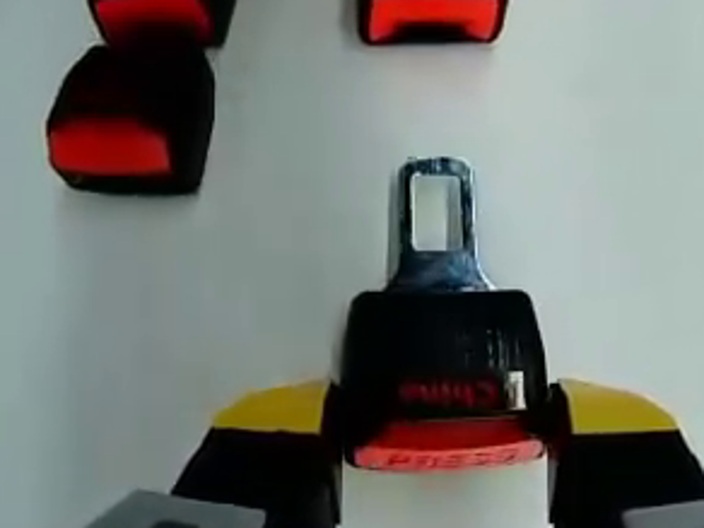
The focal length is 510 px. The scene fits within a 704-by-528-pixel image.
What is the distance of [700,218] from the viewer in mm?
149

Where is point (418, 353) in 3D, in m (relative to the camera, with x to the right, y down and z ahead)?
(0.015, 0.021, 0.118)

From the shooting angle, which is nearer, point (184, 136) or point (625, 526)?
point (625, 526)

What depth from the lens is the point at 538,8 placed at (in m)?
0.170

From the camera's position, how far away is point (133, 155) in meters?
0.134

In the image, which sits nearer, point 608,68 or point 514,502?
point 514,502

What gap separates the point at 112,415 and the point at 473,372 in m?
0.109

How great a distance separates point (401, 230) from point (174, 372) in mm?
80

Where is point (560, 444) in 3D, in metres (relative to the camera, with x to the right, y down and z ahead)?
(0.037, 0.035, 0.086)

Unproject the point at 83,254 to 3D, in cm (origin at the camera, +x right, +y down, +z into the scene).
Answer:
(-9.0, 0.0, 15.5)

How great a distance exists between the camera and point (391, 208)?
0.502 ft

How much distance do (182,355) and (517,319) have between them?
0.096 metres

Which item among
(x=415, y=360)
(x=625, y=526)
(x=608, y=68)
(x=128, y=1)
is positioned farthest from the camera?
(x=608, y=68)

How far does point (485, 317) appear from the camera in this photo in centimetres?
12.0

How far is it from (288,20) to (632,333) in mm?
162

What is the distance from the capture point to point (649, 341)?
0.464ft

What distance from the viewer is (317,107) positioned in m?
0.163

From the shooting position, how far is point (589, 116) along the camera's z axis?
0.521 ft

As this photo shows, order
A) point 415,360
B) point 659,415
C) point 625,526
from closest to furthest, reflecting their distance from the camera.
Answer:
point 625,526 < point 659,415 < point 415,360

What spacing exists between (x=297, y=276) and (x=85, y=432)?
8.8cm

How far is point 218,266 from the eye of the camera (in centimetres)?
15.2

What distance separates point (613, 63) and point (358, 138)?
102 mm

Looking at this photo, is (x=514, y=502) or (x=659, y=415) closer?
(x=659, y=415)
